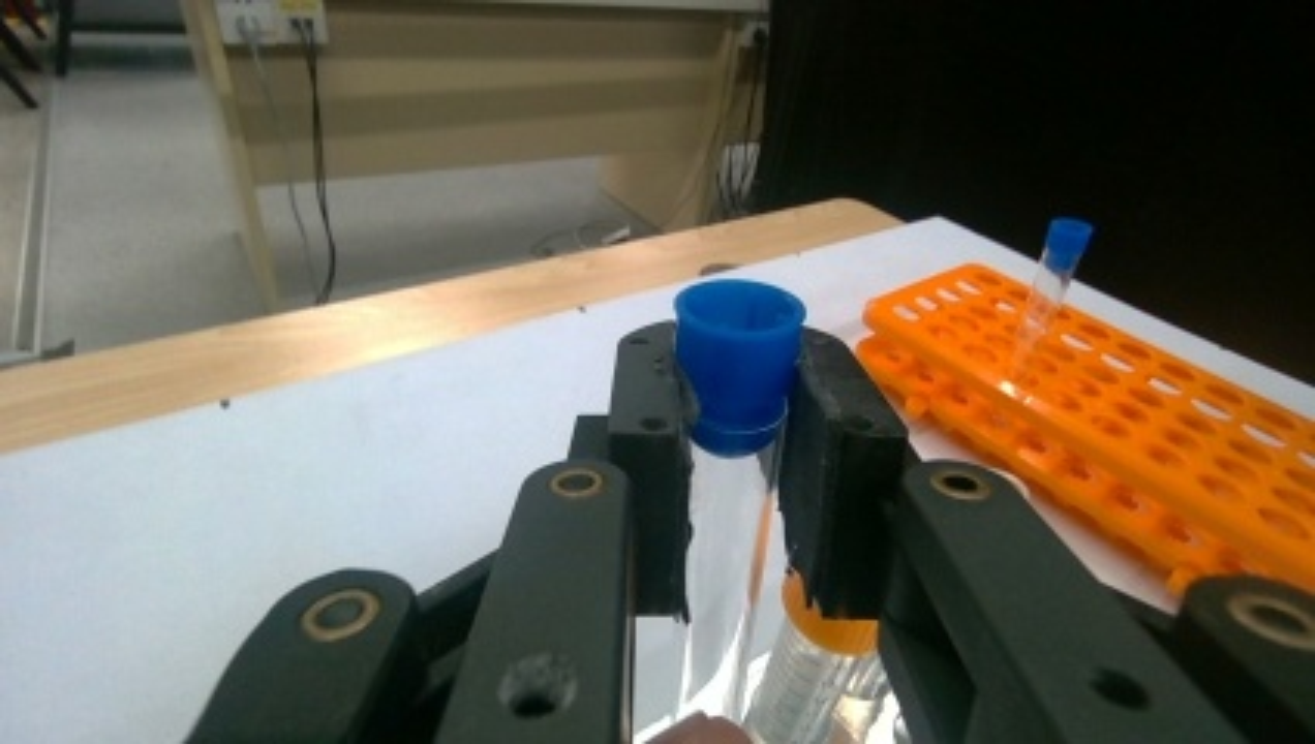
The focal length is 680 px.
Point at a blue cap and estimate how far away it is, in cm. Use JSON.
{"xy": [752, 392], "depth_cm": 9.6}
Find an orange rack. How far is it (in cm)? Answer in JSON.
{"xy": [1161, 451], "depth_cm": 29.8}
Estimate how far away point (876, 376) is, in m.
0.38
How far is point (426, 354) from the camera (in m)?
0.37
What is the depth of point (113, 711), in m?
0.20
